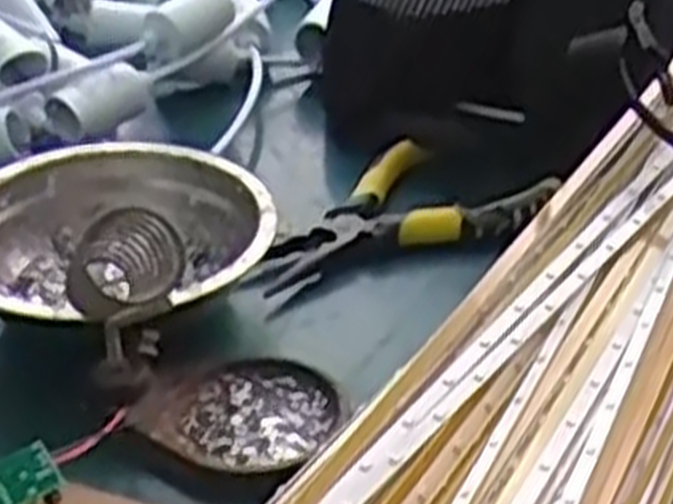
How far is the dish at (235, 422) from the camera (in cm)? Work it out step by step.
Opposite edges: (128, 425), (340, 395)
Physical size ≈ 7.7 cm
Size in pixels = √((340 − 128)² + (425 − 395)²) = 214 px
Focal length ≈ 1250 px
Distance from the camera = focal length × physical size / size in pixels = 1250 × 7.7 / 214 = 45.0 cm
